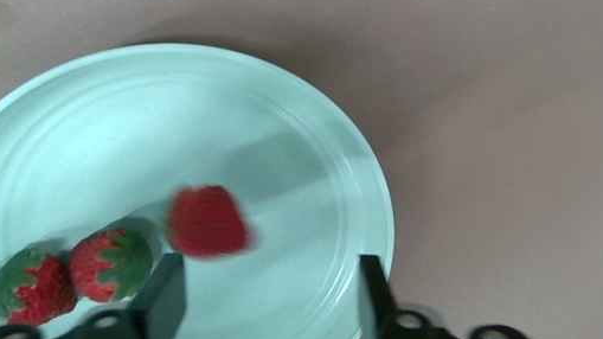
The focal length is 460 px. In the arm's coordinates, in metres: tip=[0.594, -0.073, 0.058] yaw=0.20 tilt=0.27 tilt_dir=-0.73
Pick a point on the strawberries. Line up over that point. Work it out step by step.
Strawberries: at (207, 223)
Spot straight below the gripper: (257, 195)
Gap right in the picture ≈ -0.023 m
Gap up in the picture ≈ 0.003 m
Picture right, in the arm's axes = (cos(yaw), sin(yaw)) = (cos(0.20), sin(0.20)) = (0.980, 0.199)
Picture up, in the arm's axes = (-sin(yaw), cos(yaw)) = (-0.199, 0.980)
Move = gap right * picture right + gap up * picture up = -0.023 * (0.980, 0.199) + 0.003 * (-0.199, 0.980) = (-0.023, -0.002) m
Goal = tip + move = (0.594, -0.073) + (-0.023, -0.002) = (0.571, -0.075) m
Distance to move = sqrt((-0.023)^2 + (-0.002)^2) = 0.023 m
Lined up already (within 0.02 m)? 0.023 >= 0.02, so no
